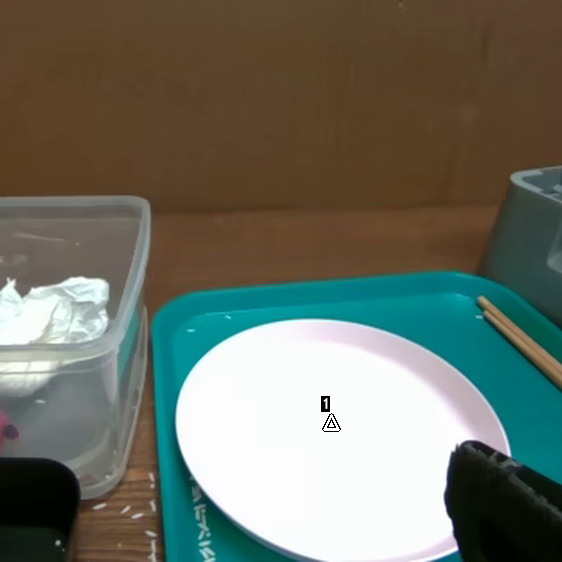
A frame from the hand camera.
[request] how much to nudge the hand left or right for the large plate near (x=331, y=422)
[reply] right by 77 mm
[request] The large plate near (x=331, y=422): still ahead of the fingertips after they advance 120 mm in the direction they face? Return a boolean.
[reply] true
